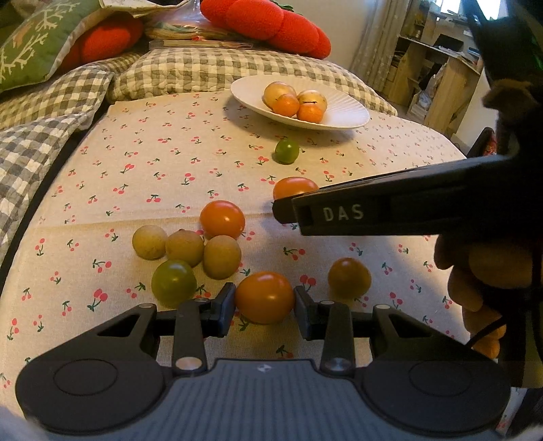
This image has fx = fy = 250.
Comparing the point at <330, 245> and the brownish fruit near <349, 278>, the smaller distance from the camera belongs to the brownish fruit near <349, 278>.
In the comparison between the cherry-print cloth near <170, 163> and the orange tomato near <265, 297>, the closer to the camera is the orange tomato.
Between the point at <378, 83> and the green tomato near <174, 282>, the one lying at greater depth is the point at <378, 83>.
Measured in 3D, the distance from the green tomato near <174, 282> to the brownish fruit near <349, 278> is 11.5 cm.
